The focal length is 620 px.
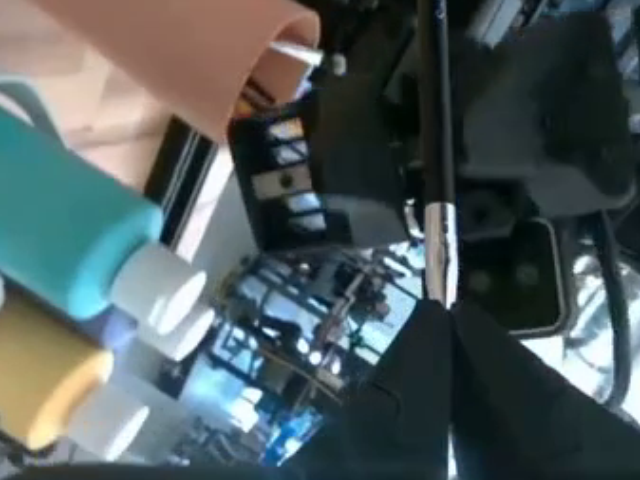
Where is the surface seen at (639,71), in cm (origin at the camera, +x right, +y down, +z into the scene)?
(10.1, -5.4, 18.5)

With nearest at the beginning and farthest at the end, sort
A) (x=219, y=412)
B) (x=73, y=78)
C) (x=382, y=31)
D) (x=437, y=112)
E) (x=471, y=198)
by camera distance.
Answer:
(x=437, y=112) → (x=471, y=198) → (x=73, y=78) → (x=382, y=31) → (x=219, y=412)

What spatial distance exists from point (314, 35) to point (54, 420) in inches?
8.19

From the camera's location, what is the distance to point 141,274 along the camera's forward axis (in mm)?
223

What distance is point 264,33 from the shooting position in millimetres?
257

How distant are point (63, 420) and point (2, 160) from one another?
0.11 meters

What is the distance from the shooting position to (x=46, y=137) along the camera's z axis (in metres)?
0.24

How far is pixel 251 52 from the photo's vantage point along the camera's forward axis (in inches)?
10.16

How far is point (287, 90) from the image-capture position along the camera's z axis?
32.5cm

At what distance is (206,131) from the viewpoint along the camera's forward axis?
0.29 m

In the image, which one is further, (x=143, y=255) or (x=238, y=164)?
(x=238, y=164)

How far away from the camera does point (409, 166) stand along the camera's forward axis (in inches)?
8.27

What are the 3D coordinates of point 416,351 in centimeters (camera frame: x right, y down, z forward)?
(1.3, 1.5, 8.2)

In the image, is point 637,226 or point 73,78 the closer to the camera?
point 637,226

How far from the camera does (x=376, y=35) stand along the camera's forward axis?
45.7cm

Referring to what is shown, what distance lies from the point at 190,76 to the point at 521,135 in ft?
0.51

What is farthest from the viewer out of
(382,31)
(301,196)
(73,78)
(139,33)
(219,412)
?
(219,412)

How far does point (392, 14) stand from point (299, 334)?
4526mm

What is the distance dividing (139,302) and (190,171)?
14.84 inches

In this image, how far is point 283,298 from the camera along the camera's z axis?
4.96 m

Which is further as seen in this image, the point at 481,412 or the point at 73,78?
the point at 73,78

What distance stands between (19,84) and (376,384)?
0.20 m

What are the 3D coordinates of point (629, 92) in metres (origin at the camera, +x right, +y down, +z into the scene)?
(0.095, -0.046, 0.179)
